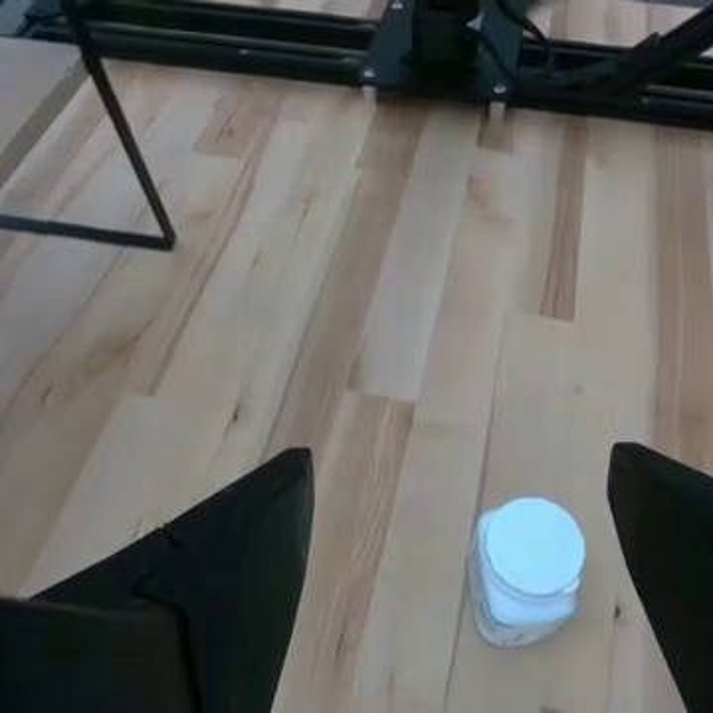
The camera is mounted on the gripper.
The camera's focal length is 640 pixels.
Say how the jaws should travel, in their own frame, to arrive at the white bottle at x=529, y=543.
right 4.0 centimetres, down 9.9 centimetres, forward 11.9 centimetres
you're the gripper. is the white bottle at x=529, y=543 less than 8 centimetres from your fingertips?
no
